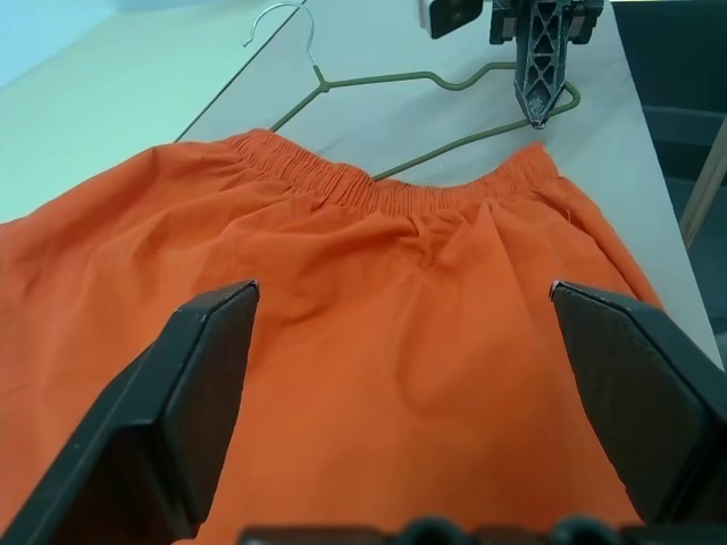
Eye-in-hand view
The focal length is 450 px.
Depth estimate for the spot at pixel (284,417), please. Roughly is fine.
188 millimeters
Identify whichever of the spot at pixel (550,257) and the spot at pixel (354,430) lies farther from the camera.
The spot at pixel (550,257)
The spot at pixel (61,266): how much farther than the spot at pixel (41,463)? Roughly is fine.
83 millimeters
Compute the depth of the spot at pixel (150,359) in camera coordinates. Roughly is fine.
68 millimeters
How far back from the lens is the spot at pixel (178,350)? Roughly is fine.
69 millimeters
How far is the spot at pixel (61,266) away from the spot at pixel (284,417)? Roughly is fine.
188 millimeters
